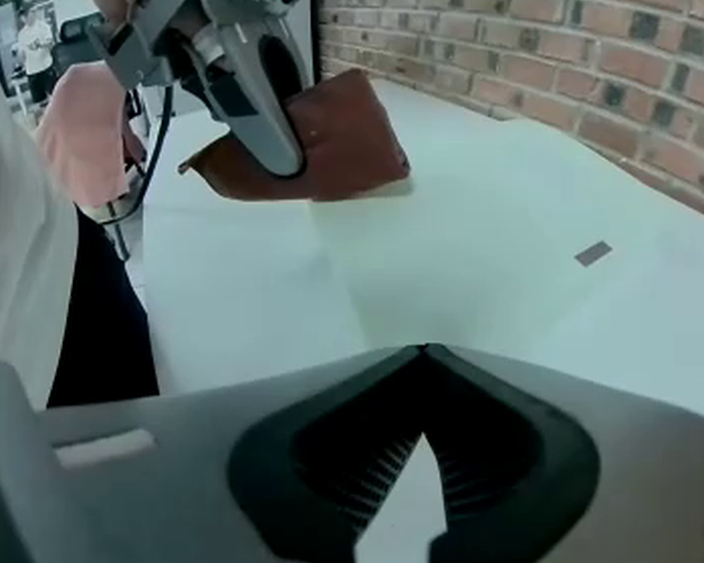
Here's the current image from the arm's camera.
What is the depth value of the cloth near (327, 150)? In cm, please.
About 19.1 centimetres
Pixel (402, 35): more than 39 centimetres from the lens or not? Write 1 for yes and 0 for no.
1
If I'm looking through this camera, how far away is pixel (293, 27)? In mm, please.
About 779 millimetres
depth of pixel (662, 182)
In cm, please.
About 29.5 centimetres
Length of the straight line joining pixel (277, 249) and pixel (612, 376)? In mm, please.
About 290 millimetres
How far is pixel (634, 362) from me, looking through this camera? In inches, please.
About 6.6 inches
